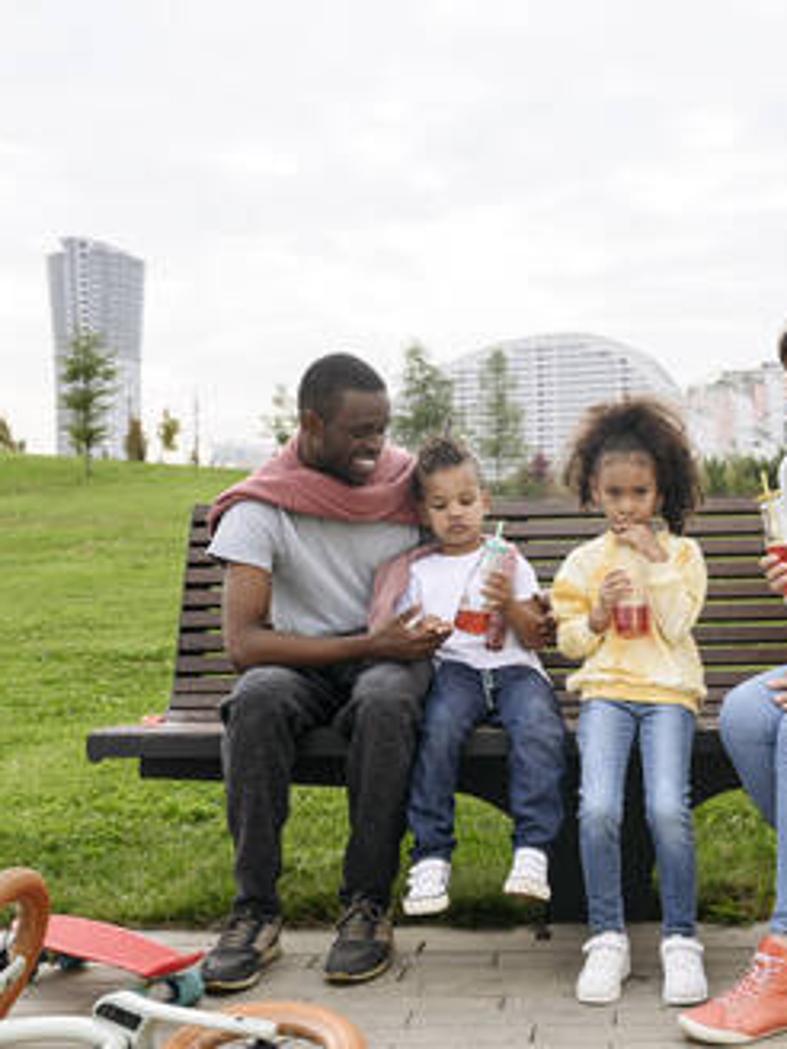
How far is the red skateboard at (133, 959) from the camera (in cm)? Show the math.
Endpoints: (43, 944), (203, 980)
Actual size: about 36.9 cm
Size in the image = sqrt((203 - 43)^2 + (980 - 944)^2) = 164 px
Focal length: about 1290 px
Distance from the camera = focal length * actual size / size in the image = 1290 * 36.9 / 164 = 290.2 cm
